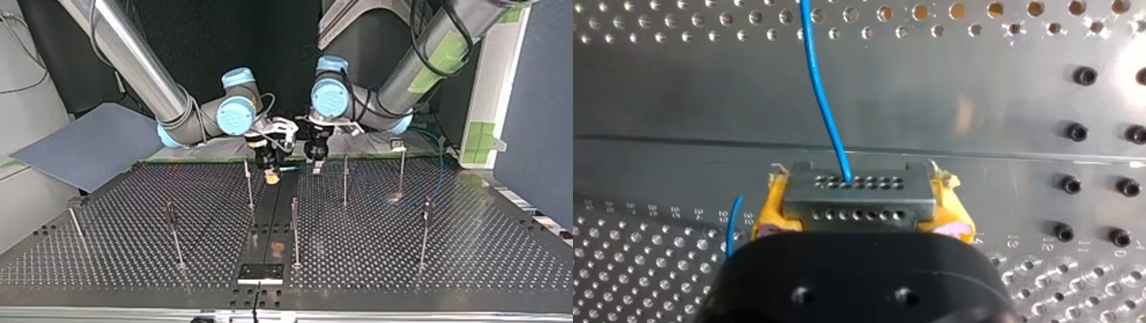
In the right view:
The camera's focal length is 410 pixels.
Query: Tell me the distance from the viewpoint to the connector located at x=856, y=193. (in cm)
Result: Depth: 11.9 centimetres.
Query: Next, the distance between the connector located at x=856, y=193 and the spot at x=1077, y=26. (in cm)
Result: 17.1 centimetres or so.
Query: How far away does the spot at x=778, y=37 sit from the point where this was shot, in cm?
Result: The camera is 26.0 centimetres from the spot at x=778, y=37.
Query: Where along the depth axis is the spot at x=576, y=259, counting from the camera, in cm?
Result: It's roughly 35.2 centimetres from the lens.
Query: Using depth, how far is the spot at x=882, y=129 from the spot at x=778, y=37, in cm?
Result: Roughly 8.7 centimetres.
